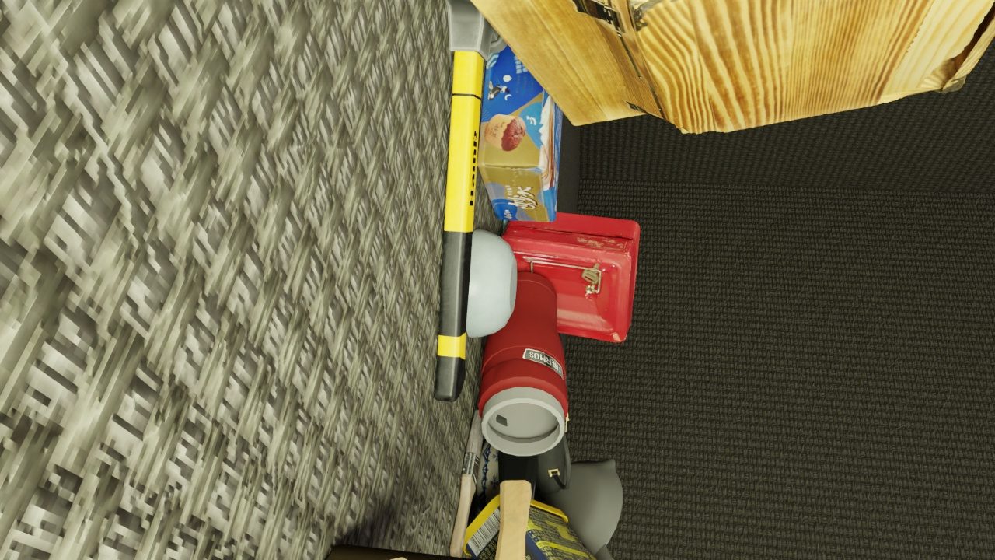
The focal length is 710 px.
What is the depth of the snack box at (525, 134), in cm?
75.3
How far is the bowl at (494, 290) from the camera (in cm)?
69.3
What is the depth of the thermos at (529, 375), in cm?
73.5
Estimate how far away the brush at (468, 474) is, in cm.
69.9
